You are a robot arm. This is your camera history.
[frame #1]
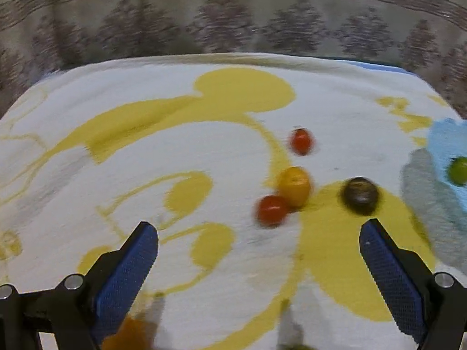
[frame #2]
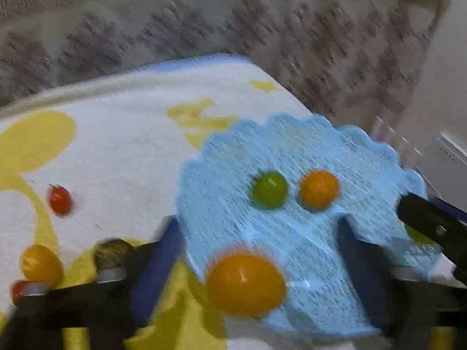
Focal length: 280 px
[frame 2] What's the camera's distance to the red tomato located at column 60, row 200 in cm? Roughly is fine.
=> 22
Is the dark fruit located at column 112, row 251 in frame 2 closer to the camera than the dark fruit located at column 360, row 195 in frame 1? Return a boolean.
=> true
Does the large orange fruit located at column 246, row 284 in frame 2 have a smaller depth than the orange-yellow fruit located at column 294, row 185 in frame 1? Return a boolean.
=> true
